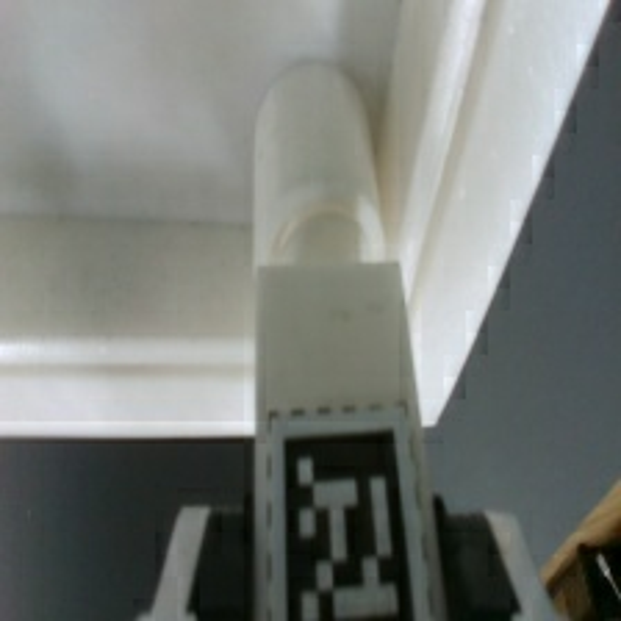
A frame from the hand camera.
Query: If I'm looking through this camera, how far away is the surface at (187, 442) (centimeters)?
Result: 20.5
Query: The surface at (26, 547) and the surface at (541, 275): distance (centimeters)?
Result: 27.3
Query: Depth check: which is nearer the camera, the surface at (345, 112) or the surface at (181, 231)?
Result: surface at (345, 112)
Query: Given 4.1 cm, is the surface at (298, 189) nearer the camera than that?
Result: no
Query: Which one is farther, camera-wise: the surface at (541, 275) or the surface at (128, 128)?
Result: surface at (541, 275)
Query: So how far away from us is the surface at (26, 547) in this picture (centimeters)?
Result: 24.5
Query: Please estimate how far the surface at (298, 189) lies from the surface at (128, 128). Give it in centimeters.
Result: 5.2
